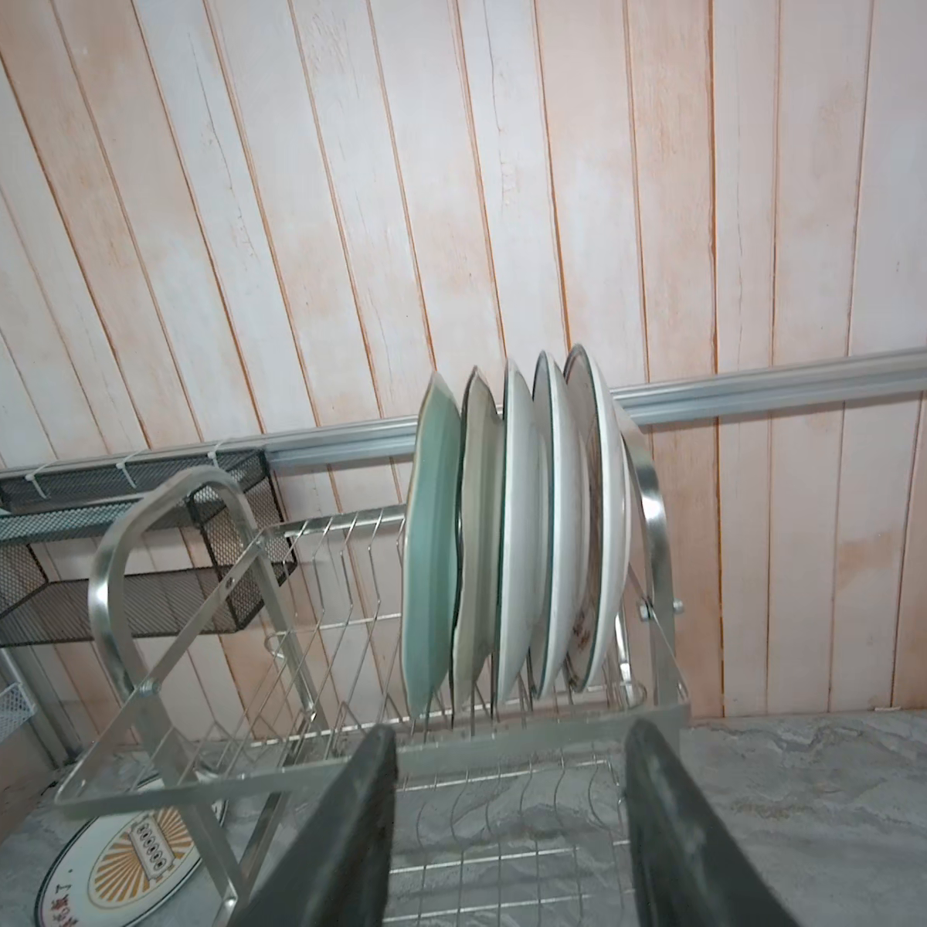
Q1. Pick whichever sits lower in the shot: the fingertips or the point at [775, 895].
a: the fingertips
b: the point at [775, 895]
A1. b

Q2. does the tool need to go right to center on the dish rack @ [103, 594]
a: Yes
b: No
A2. b

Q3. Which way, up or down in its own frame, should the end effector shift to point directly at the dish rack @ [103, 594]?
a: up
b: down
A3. b

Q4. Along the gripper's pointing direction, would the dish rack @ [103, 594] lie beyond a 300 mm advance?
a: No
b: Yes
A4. a

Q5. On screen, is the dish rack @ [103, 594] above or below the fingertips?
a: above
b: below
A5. a

